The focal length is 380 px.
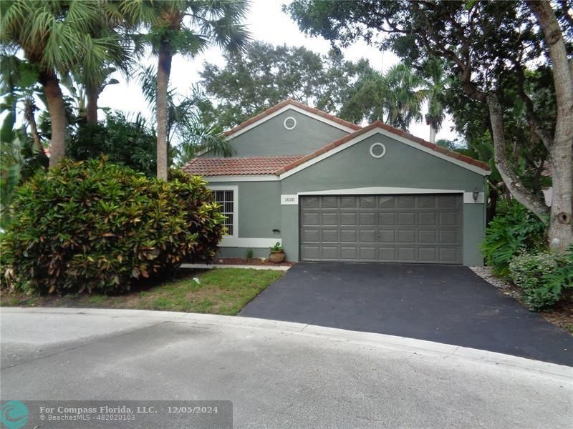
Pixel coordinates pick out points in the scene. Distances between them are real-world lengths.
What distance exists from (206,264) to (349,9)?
8117 millimetres

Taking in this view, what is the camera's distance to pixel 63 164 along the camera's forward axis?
9.14 meters

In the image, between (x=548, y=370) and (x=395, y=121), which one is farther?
(x=395, y=121)

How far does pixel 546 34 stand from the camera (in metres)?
7.50

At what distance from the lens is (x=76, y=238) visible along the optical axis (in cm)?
832

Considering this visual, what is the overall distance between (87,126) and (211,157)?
15.3 ft

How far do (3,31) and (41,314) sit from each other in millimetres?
6273

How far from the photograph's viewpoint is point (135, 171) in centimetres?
1015

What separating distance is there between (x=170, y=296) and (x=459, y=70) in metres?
9.26

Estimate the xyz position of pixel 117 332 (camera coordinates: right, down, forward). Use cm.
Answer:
(-282, 197, 638)

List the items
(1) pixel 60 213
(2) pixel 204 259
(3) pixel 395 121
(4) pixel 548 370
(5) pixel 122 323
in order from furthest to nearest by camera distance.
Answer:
1. (3) pixel 395 121
2. (2) pixel 204 259
3. (1) pixel 60 213
4. (5) pixel 122 323
5. (4) pixel 548 370

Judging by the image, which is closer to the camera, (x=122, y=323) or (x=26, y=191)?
(x=122, y=323)

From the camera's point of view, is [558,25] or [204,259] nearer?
[558,25]

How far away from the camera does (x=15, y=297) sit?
8.98 m

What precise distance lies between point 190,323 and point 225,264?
5.31m

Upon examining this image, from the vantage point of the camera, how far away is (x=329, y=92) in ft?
107

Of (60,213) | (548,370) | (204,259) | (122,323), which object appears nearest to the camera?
(548,370)

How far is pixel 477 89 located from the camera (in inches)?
397

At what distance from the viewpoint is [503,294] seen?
804 cm

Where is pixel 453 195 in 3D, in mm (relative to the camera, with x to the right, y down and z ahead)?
(4907, -559, 11281)

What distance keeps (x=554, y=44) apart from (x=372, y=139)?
5071 millimetres

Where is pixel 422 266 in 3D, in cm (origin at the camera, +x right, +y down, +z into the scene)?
(398, 151, 1116)

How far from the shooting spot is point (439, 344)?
5.57 metres
